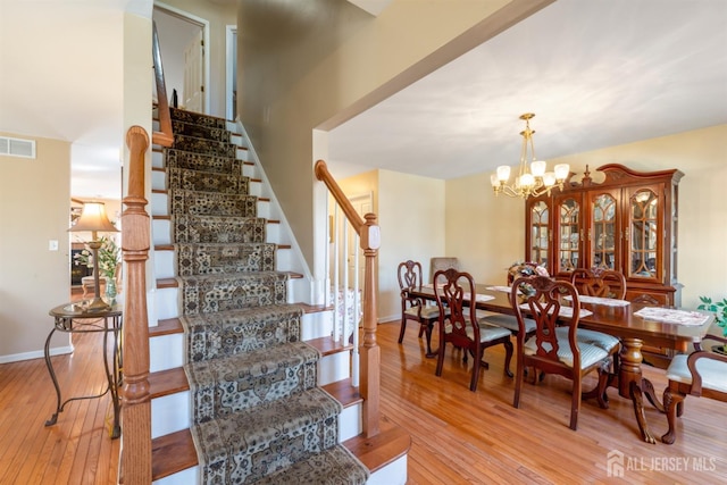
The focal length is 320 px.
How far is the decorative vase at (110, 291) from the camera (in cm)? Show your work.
Opposite edges: (110, 278), (110, 301)
True size ≈ 17.3 cm
Apparent size = 301 - 278 = 23 px
Distance from the camera = focal length × true size / apparent size = 320 × 17.3 / 23 = 240.7 cm
